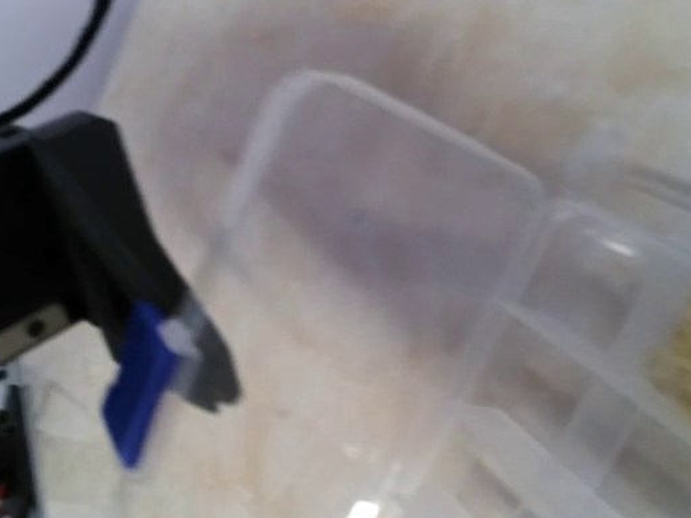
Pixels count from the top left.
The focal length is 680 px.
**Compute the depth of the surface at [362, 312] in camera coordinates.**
About 0.211 m.

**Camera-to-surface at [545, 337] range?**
About 0.151 m.

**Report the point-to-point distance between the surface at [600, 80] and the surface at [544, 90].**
About 0.018 m.

